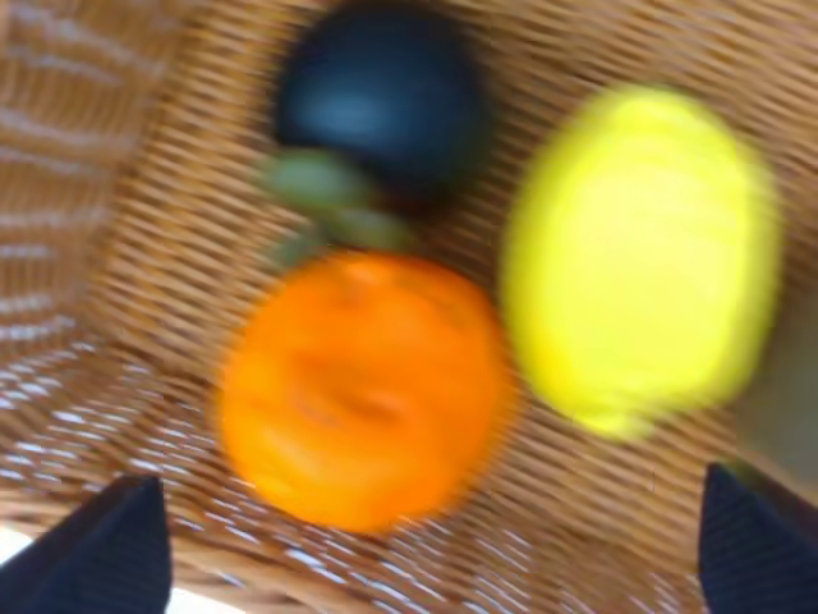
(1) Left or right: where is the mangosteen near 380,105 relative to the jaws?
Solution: Left.
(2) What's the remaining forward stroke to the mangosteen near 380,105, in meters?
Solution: 0.096 meters.
